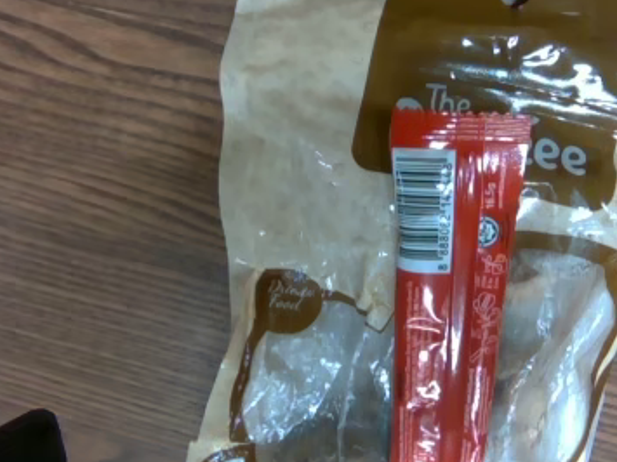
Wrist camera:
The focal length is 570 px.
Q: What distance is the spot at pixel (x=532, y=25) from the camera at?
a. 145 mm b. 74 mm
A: a.
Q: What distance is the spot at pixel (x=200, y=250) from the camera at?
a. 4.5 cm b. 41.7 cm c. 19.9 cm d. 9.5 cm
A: c.
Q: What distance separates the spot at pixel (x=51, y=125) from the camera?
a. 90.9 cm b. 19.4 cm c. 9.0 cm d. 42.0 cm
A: b.
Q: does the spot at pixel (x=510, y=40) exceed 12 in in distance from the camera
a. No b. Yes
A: a.
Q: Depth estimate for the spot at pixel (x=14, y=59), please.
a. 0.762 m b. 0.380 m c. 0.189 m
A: c.
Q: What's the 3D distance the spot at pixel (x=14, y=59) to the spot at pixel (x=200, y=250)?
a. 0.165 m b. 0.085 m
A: b.
